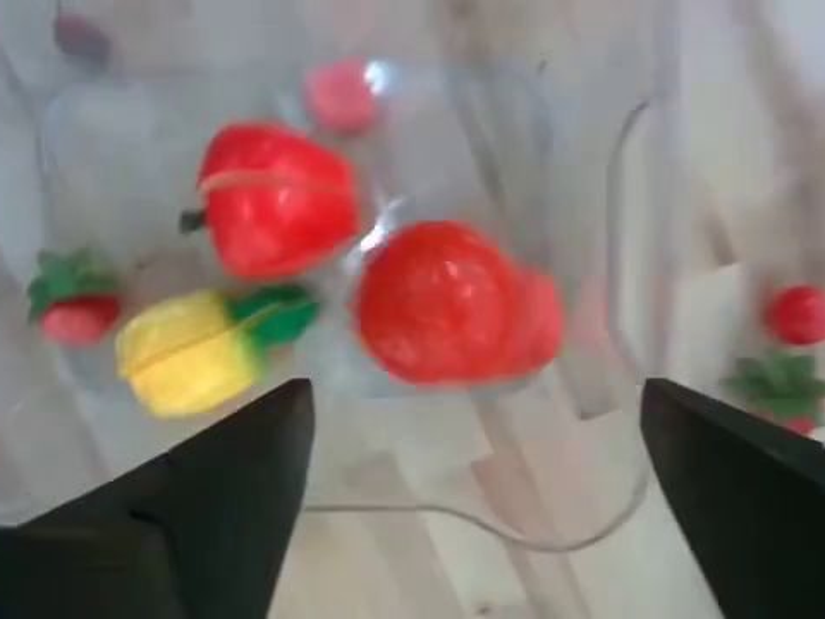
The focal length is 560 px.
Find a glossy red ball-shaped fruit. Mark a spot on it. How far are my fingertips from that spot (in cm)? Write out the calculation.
Where the fingertips would meet: pixel (495, 403), depth ≈ 10.9 cm
Glossy red ball-shaped fruit: pixel (800, 312), depth ≈ 23.1 cm
Ahead = object depth − fingertip depth = 23.1 − 10.9 = 12.2 cm
Right of the fingertips ≈ 13.8 cm
Down from the fingertips ≈ -1.7 cm
Straight-line distance = √(ahead² + right² + down²) = √(12.2² + 13.8² + (-1.7)²) = 18.5 cm
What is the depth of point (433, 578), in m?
0.27
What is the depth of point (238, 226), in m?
0.20
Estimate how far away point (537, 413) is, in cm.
26.0
